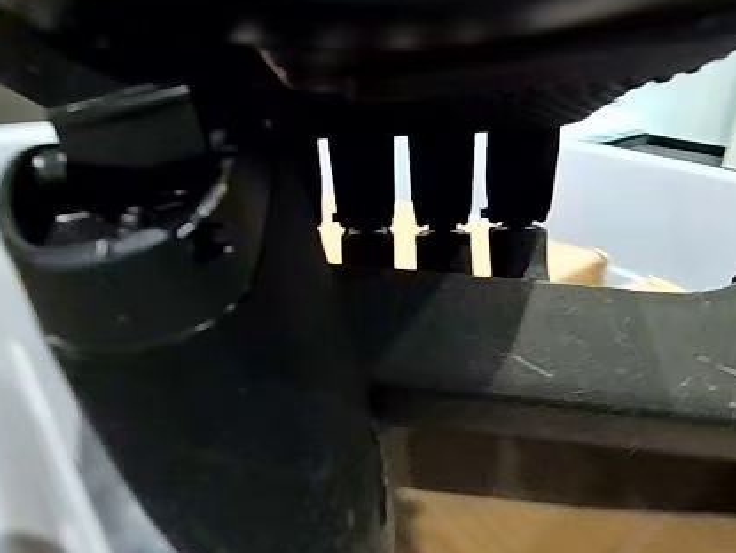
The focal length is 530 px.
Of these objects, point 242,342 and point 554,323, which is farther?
point 554,323

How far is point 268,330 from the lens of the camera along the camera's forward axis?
2.48 inches

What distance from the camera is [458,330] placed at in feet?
0.280

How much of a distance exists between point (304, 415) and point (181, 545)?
0.098 feet

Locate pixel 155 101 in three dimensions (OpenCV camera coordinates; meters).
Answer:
(-0.022, -0.018, 0.056)

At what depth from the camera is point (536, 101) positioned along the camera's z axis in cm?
7.6

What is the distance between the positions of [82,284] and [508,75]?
2.00 inches

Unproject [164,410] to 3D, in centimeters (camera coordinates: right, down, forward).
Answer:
(-2.4, 1.6, 6.5)

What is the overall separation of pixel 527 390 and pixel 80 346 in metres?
0.060

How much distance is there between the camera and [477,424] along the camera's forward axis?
8.3 cm

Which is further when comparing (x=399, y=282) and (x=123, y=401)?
(x=399, y=282)

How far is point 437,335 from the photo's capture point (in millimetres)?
85

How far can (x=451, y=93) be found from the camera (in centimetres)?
6.2

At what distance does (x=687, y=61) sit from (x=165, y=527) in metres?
0.090

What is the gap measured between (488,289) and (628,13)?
47mm

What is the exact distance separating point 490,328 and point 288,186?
0.041 metres

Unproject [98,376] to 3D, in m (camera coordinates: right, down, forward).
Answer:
(-0.030, 0.011, 0.062)

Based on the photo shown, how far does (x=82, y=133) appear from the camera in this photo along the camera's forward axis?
0.058 metres

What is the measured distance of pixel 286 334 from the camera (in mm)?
65

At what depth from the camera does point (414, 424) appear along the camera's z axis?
0.085 meters
